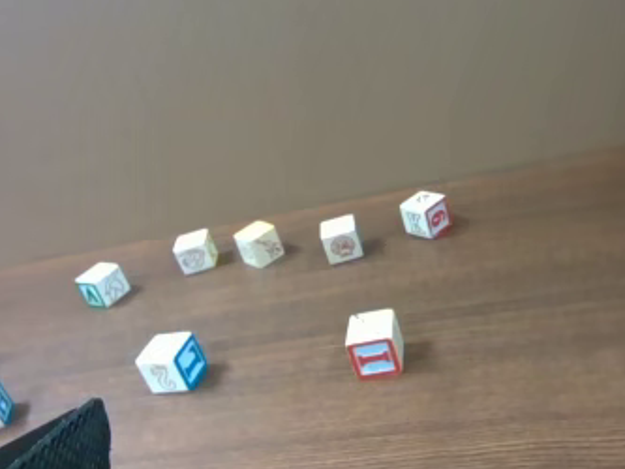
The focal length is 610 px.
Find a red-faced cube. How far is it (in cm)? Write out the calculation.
Pixel: (423, 209)
Opposite edges: (420, 192), (431, 237)
Apparent size = √((431 − 420)² + (237 − 192)²) = 46 px
Physical size ≈ 4.2 cm
Depth = focal length × physical size ÷ apparent size = 610 × 4.2 ÷ 46 = 55.7 cm
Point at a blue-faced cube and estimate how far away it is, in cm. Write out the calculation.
Pixel: (173, 359)
Opposite edges: (157, 337), (188, 388)
Apparent size = √((188 − 157)² + (388 − 337)²) = 60 px
Physical size ≈ 4.2 cm
Depth = focal length × physical size ÷ apparent size = 610 × 4.2 ÷ 60 = 42.7 cm
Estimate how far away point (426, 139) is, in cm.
60.9
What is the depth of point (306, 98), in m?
0.598
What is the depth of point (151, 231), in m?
0.679
